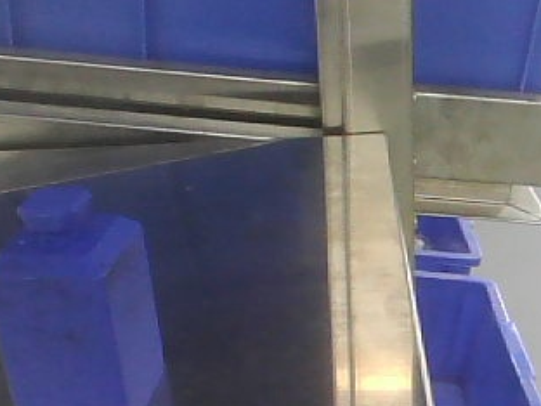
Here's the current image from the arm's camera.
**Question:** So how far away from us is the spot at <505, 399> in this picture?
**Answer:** Around 101.8cm.

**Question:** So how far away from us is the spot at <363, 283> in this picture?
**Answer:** Around 39.5cm.

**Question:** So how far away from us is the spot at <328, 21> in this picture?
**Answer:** Around 56.3cm.

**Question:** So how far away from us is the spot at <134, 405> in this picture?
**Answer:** Around 31.0cm.

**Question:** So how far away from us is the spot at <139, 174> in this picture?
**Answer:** Around 57.0cm.

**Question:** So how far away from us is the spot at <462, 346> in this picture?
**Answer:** Around 121.8cm.

